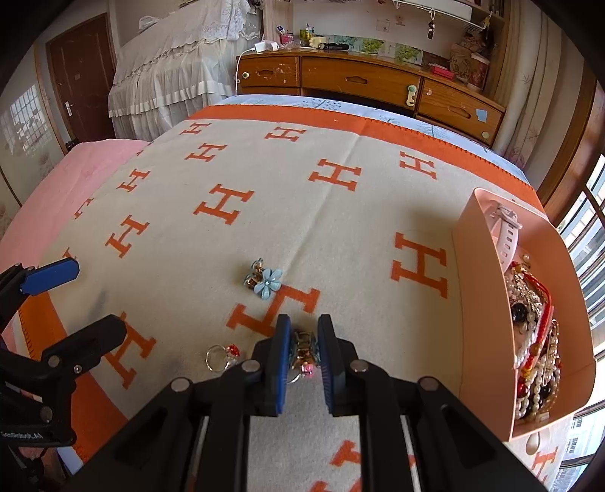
The spot at pixel column 120, row 368 is less than 5.5 centimetres from camera, true? (yes/no)
No
The spot at pixel column 292, row 145 is less than 20 centimetres from camera, true? (yes/no)
No
The pink jewelry box located at column 480, row 302 is less than 5 centimetres from camera, true? (yes/no)
No
The pink stone located at column 307, row 370 is less than 6.9 centimetres from camera, true? (yes/no)
No
The spot at pixel column 314, row 160 is less than 10 centimetres from camera, true? (yes/no)
No
The spot at pixel column 198, row 353 is less than 8.2 centimetres from camera, true? (yes/no)
No
Please tell me the depth of the spot at pixel column 167, row 257 as seen from the camera.
16.1 centimetres
